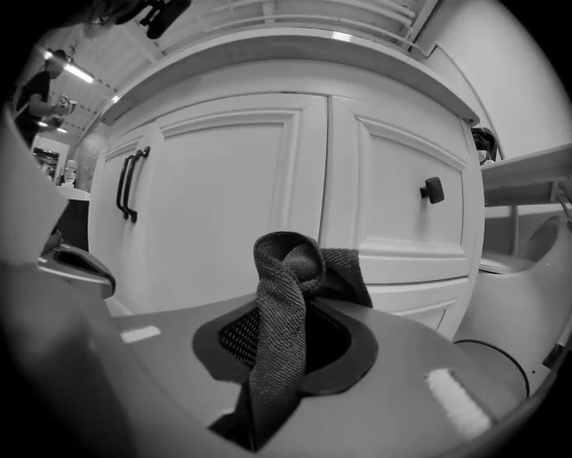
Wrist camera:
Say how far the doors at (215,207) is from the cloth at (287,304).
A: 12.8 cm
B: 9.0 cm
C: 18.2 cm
A: 12.8 cm

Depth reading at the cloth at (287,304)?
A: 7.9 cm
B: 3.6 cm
A: 7.9 cm

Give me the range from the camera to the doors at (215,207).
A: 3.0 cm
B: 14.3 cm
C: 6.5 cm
B: 14.3 cm

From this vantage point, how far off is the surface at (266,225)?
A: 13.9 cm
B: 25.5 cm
A: 13.9 cm

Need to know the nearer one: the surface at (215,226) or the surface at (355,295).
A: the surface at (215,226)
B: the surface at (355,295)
B: the surface at (355,295)

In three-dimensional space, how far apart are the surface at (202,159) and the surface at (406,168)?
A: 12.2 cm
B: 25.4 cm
B: 25.4 cm

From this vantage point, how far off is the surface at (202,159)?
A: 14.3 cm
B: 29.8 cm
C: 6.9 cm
A: 14.3 cm

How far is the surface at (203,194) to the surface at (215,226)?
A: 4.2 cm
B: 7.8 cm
A: 4.2 cm

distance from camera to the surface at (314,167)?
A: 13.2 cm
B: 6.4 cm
A: 13.2 cm

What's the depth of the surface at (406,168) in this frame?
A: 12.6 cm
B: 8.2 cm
A: 12.6 cm

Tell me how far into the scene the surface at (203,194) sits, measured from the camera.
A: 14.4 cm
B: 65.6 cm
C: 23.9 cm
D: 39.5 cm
A: 14.4 cm

